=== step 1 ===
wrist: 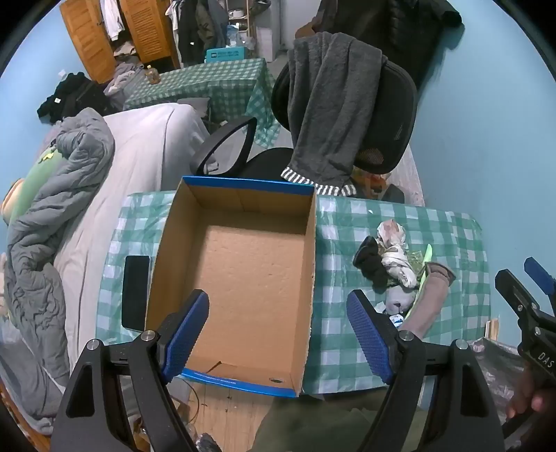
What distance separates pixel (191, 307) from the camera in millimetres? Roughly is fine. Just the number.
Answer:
95
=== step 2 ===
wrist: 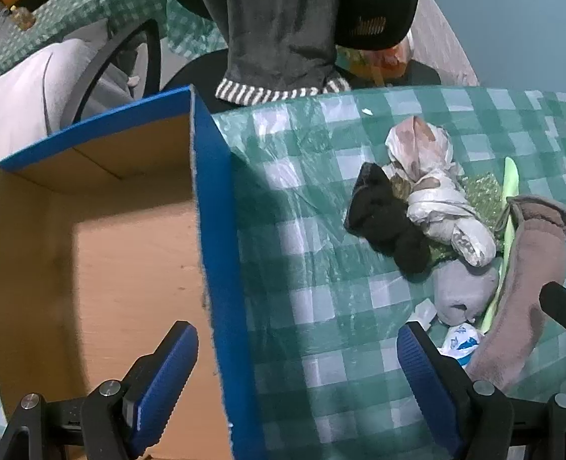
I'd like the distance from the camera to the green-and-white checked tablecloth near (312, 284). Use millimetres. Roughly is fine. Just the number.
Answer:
265
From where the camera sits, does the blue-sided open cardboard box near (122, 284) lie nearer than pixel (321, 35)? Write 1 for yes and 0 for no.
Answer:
1
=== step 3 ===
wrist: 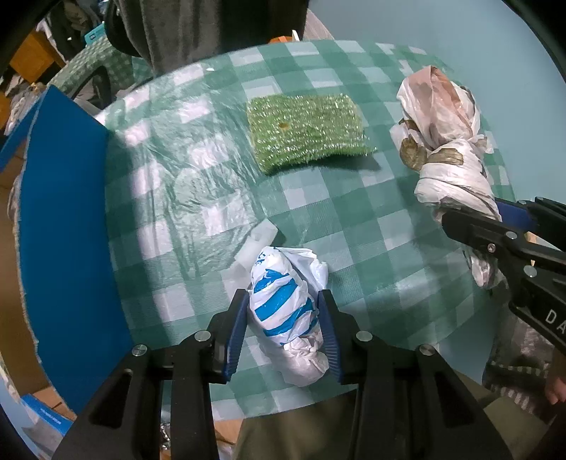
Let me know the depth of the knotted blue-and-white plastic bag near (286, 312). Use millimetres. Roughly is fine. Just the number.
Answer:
102
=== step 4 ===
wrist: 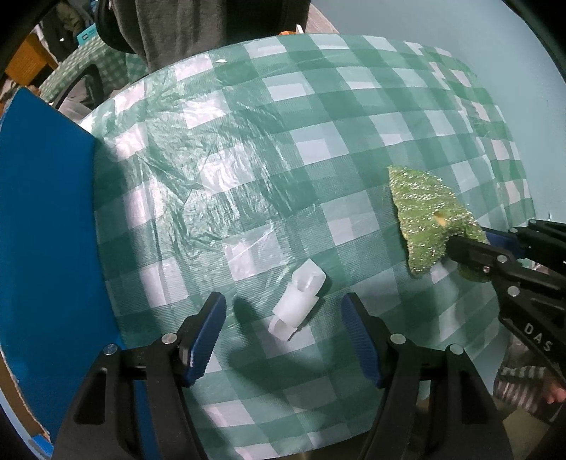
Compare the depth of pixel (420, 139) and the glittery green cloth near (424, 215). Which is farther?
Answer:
pixel (420, 139)
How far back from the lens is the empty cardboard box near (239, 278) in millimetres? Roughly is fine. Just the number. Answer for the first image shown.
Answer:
385
